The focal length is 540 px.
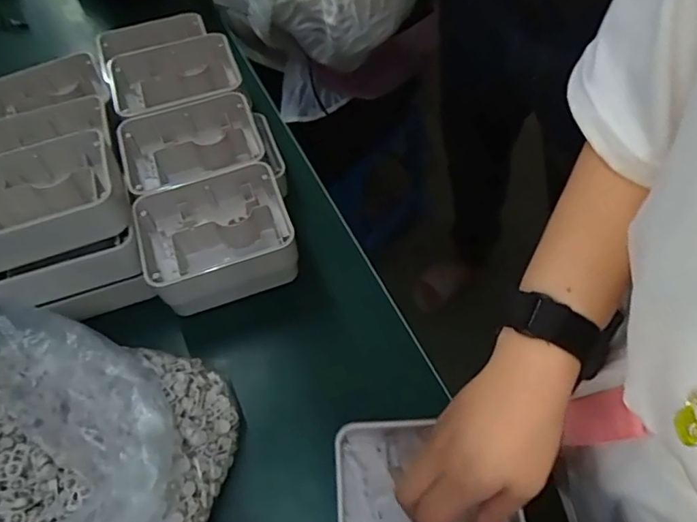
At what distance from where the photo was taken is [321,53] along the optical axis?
0.71 metres

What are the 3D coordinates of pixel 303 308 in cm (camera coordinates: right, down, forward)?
(-4.8, 5.1, 57.5)

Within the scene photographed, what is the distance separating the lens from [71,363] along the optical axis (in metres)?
0.40

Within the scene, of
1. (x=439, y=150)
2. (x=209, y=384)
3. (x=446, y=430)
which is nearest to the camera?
(x=446, y=430)

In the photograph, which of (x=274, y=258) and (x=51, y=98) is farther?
(x=51, y=98)

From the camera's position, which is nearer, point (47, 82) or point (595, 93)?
point (595, 93)

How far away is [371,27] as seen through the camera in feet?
2.19

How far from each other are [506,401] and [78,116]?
1.593 ft

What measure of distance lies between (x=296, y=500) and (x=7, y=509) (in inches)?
8.52

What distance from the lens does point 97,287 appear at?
0.46 metres

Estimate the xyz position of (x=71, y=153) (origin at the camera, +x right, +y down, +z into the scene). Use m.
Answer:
(-0.242, -0.094, 0.468)

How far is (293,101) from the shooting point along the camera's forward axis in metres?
0.83

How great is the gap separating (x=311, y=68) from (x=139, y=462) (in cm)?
62.7

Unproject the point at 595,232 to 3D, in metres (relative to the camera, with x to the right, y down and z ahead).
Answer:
(0.141, -0.017, 0.307)

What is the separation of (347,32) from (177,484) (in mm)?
538

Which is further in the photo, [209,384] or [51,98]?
[51,98]

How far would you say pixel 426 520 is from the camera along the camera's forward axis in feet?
1.05

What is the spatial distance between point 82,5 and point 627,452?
2.641 feet

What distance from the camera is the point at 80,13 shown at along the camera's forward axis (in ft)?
2.38

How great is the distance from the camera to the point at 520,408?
0.30 meters

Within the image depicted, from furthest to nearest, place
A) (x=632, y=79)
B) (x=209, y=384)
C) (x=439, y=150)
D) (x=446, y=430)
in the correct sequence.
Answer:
(x=439, y=150), (x=209, y=384), (x=446, y=430), (x=632, y=79)

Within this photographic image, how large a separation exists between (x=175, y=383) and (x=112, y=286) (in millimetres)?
112

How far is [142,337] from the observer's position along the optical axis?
1.724ft
